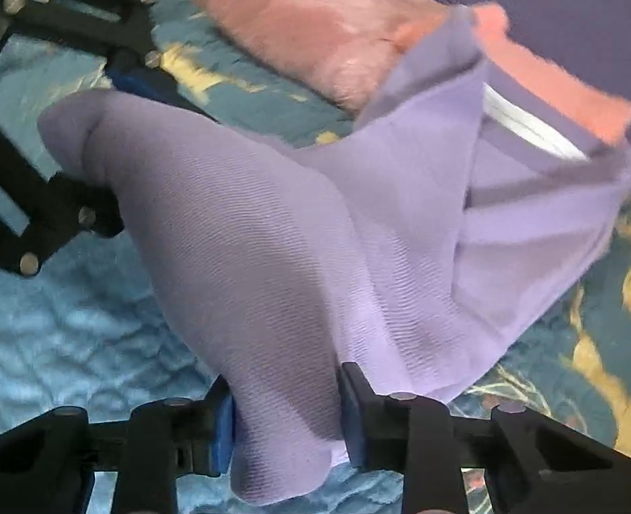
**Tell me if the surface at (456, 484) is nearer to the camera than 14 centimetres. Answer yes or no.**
Yes.

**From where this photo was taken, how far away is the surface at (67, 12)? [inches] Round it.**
Approximately 6 inches.

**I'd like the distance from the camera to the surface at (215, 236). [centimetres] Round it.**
Estimated at 13 centimetres.

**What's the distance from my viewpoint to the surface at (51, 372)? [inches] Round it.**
About 8 inches.

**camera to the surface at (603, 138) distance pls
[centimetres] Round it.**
Maybe 30 centimetres.

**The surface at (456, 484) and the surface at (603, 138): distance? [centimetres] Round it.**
Close to 33 centimetres.

